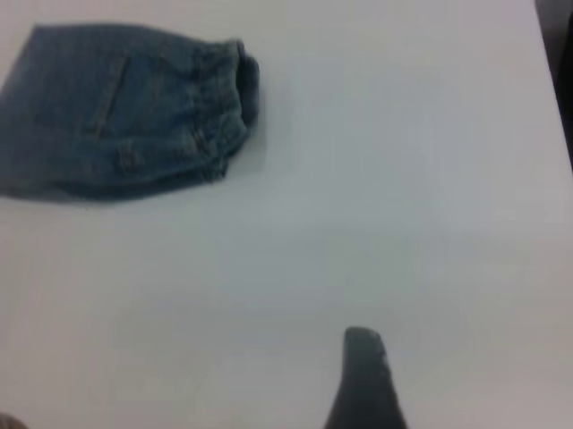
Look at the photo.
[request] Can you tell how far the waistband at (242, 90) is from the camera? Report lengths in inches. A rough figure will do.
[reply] 21 inches
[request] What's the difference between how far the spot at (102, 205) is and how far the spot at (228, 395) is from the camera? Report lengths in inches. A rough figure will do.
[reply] 4 inches
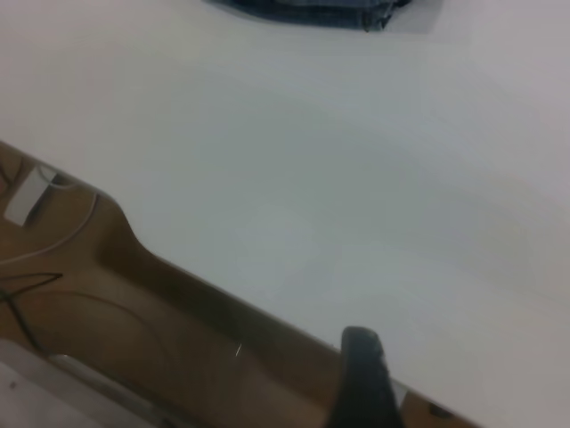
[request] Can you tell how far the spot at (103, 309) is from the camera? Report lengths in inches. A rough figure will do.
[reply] 54 inches
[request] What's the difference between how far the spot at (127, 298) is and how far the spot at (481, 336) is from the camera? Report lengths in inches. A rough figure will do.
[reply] 39 inches
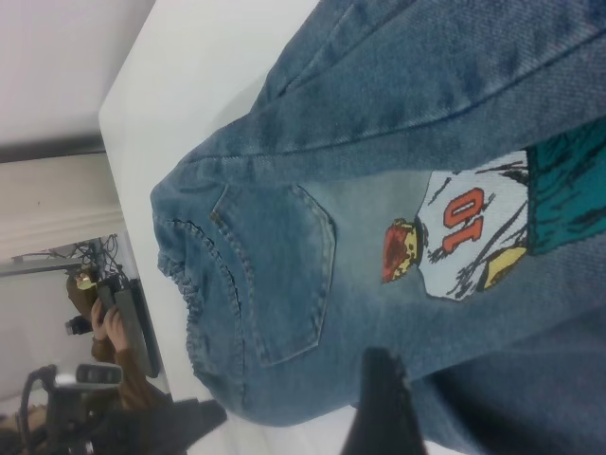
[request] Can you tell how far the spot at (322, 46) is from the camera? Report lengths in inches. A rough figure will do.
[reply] 10 inches
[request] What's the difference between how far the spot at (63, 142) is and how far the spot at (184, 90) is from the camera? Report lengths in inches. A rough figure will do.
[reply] 16 inches
